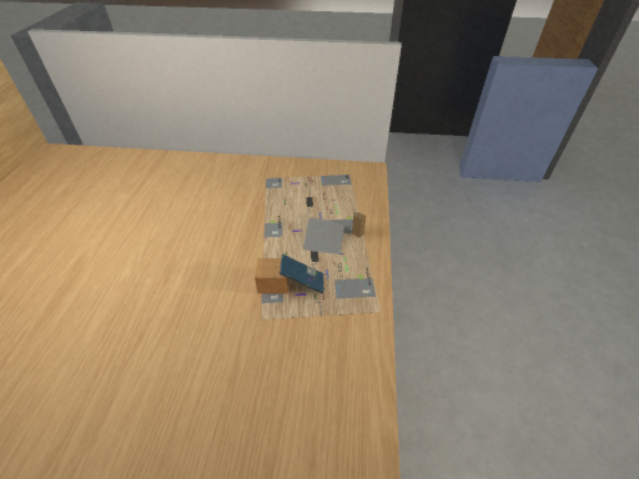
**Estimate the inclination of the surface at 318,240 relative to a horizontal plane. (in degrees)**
21°

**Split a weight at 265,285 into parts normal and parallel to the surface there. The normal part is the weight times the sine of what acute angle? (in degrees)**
0°

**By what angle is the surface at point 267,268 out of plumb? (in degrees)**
90°

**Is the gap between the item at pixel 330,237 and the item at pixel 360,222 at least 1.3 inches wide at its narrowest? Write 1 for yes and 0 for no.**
0

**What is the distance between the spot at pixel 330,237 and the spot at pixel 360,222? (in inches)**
3.0 inches

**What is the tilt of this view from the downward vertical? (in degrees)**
45°

